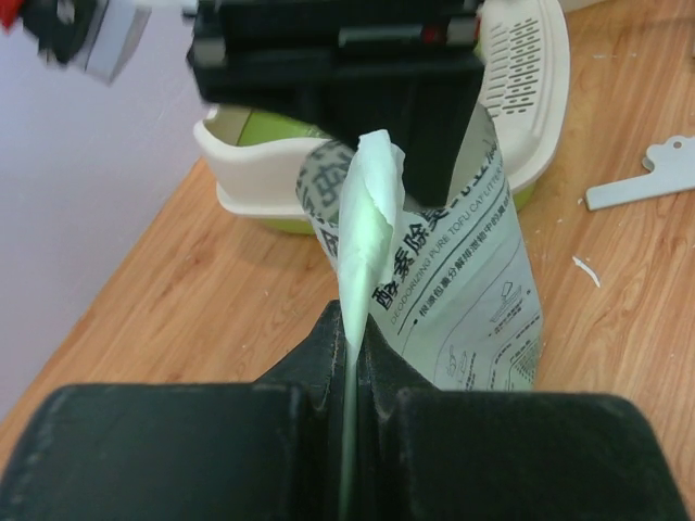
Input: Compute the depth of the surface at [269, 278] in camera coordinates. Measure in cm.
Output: 49.9 centimeters
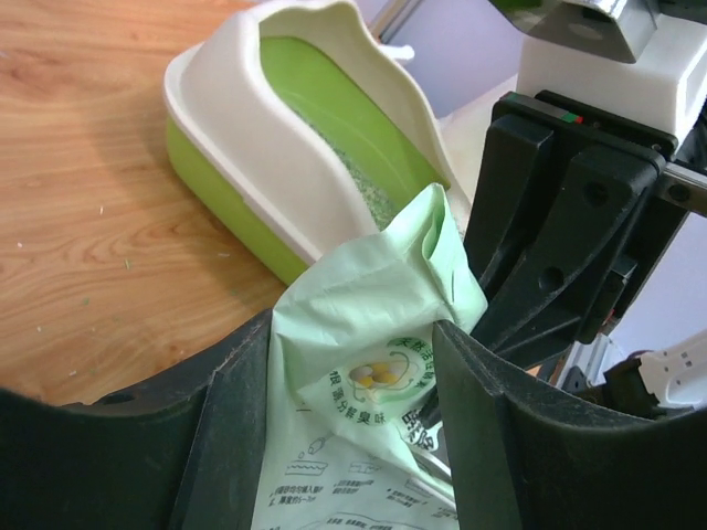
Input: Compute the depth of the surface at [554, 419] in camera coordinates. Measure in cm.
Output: 6.3 centimeters
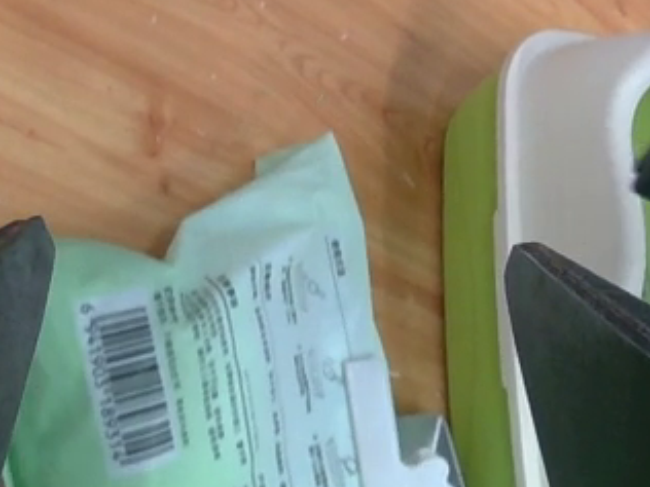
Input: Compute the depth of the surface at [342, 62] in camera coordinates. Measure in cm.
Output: 52.3 centimeters
